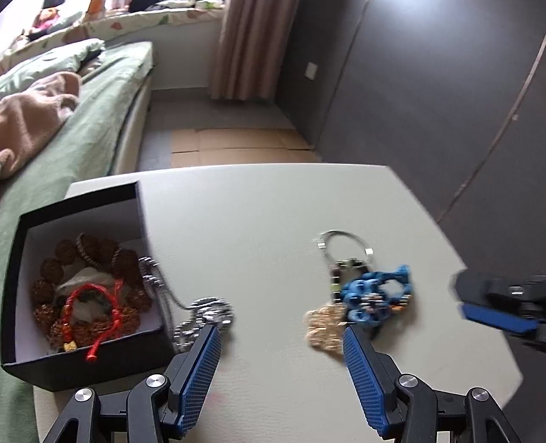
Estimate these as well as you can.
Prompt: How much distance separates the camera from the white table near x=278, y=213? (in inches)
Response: 10.0 in

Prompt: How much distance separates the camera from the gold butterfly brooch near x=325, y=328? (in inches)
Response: 6.9 in

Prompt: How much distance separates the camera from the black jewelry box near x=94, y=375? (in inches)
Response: 4.1 in

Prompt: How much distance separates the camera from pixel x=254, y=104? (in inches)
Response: 63.2 in

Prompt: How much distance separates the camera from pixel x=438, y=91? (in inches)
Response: 22.3 in

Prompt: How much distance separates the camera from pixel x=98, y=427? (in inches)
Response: 1.7 in

